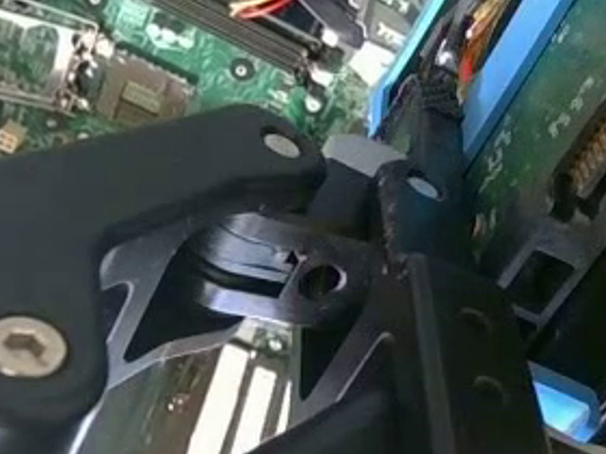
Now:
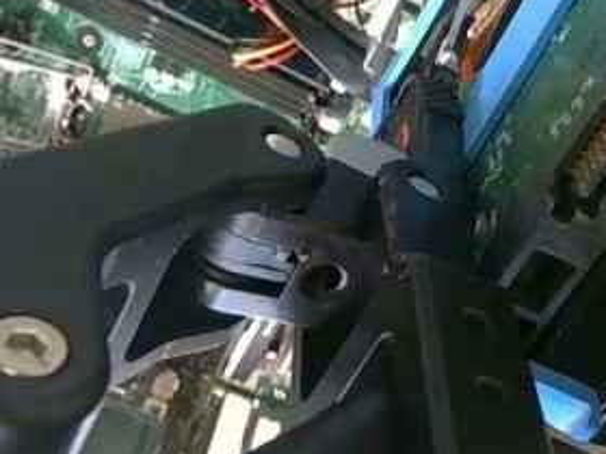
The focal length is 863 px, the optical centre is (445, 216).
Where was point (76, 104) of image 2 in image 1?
[82, 60]
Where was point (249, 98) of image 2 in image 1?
[246, 59]
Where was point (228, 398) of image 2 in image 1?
[226, 348]
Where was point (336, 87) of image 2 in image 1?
[328, 39]
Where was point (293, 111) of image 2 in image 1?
[287, 66]
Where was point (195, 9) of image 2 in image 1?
out of view
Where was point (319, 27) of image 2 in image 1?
out of view
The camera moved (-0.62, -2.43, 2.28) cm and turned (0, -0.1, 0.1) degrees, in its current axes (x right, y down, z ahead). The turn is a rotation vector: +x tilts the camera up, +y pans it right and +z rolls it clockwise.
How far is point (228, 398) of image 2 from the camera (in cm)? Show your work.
Same point in image 1: (226, 348)
Lens distortion: small
Corrected for the turn = (226, 348) rotated by (0, 0.1, -0.1) degrees = (228, 348)
Shift in y = 348 - 398 = -50 px
Pixels from centre = 348 - 216 = 132 px
Depth = (focal length * move down - pixels from centre * move ahead) / shift = (863 * (-2.43) - 132 * 2.28) / (-50) = (-2097.09 - 300.96) / (-50) = -2398.05 / (-50) = 48.0 cm
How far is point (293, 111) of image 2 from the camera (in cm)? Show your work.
Same point in image 1: (287, 66)
Lens distortion: small
Corrected for the turn = (287, 66) rotated by (0, 0.1, -0.1) degrees = (288, 66)
Shift in y = 66 - 111 = -45 px
Pixels from centre = 66 - 216 = -150 px
Depth = (focal length * move down - pixels from centre * move ahead) / shift = (863 * (-2.43) - (-150) * 2.28) / (-45) = (-2097.09 - (-342)) / (-45) = -1755.09 / (-45) = 39.0 cm
